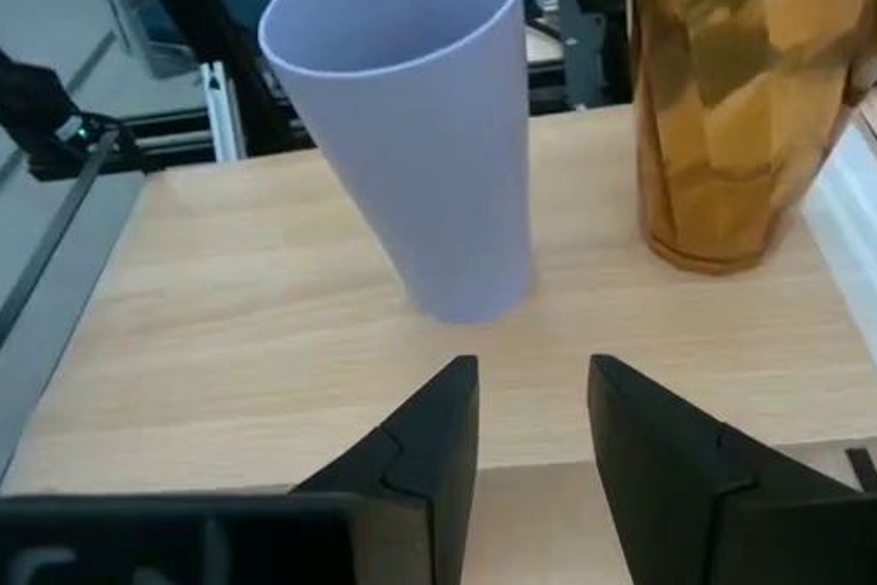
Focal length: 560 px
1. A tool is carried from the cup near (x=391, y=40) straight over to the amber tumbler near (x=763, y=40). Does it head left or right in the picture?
right
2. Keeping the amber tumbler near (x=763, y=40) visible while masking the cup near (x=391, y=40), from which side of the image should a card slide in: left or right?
left
